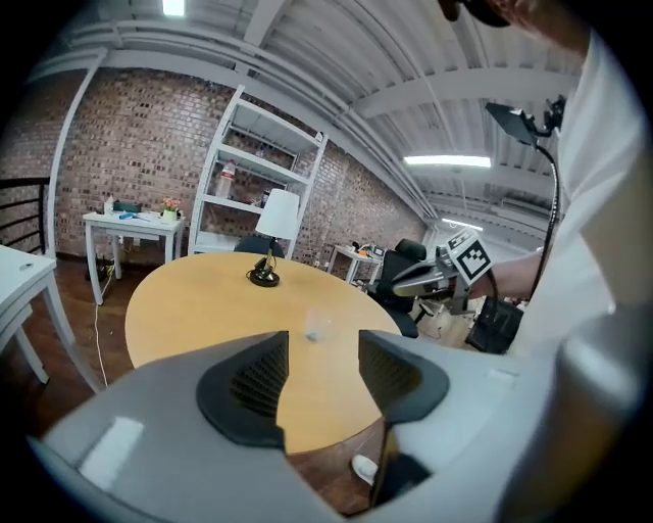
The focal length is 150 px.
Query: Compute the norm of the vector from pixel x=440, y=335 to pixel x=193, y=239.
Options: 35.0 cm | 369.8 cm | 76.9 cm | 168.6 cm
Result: 369.8 cm
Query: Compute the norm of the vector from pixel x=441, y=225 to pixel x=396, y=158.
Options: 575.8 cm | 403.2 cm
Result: 403.2 cm
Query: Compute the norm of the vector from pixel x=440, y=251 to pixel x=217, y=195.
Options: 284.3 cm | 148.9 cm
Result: 148.9 cm
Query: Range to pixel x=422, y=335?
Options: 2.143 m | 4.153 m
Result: 2.143 m
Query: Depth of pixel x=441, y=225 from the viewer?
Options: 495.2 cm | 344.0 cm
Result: 495.2 cm
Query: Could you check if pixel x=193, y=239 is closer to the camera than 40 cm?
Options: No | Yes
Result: No
